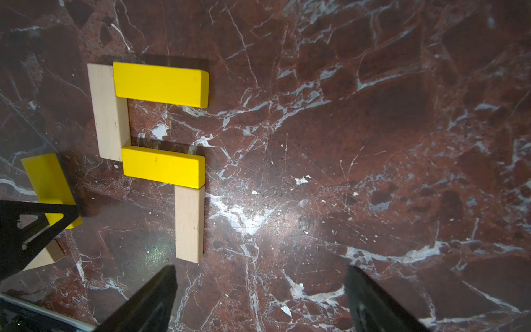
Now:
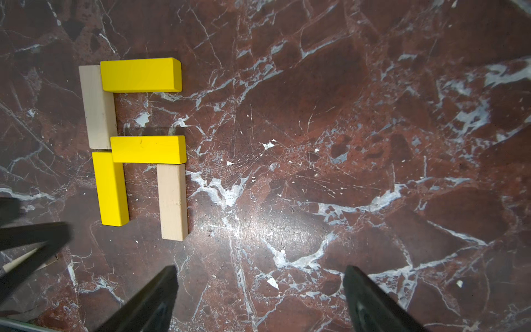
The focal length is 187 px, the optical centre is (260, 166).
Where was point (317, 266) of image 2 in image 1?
[335, 303]
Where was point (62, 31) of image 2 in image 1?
[66, 15]
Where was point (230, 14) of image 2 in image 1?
[276, 22]
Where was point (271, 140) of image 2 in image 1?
[305, 176]
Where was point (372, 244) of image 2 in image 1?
[398, 293]
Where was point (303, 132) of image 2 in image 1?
[343, 173]
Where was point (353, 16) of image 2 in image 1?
[431, 47]
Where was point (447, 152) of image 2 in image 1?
[504, 218]
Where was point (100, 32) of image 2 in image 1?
[112, 22]
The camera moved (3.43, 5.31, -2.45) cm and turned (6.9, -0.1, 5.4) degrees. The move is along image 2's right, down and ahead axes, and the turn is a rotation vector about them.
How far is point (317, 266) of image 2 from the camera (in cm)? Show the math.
In image 1: (335, 303)
Lens distortion: small, but non-square pixels can throw off triangulation
Depth ≈ 22.1 cm
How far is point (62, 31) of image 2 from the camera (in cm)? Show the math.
In image 1: (66, 15)
Lens distortion: small, but non-square pixels can throw off triangulation
Depth ≈ 22.8 cm
